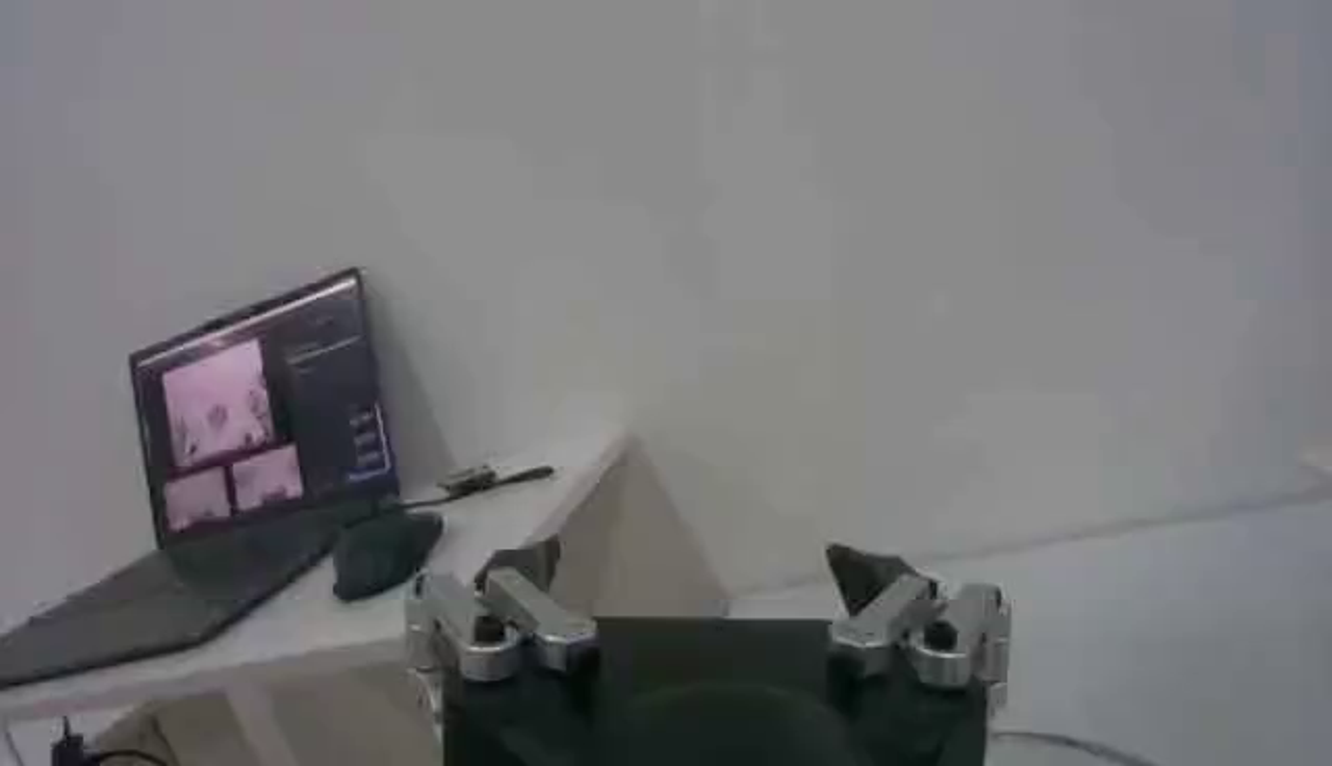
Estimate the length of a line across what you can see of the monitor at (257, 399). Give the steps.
Real size ≈ 24.0 cm
Edge pixels: (239, 312), (280, 510)
Size in pixels = sqrt((280 - 239)^2 + (510 - 312)^2) = 202 px
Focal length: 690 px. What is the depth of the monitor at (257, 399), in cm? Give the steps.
Distance from the camera = focal length * real size / size in pixels = 690 * 24.0 / 202 = 82.0 cm
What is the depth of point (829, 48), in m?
0.588
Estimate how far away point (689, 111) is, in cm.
63.3
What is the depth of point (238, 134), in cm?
77.3
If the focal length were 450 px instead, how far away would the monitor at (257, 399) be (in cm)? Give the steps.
Distance from the camera = focal length * real size / size in pixels = 450 * 24.0 / 202 = 53.5 cm
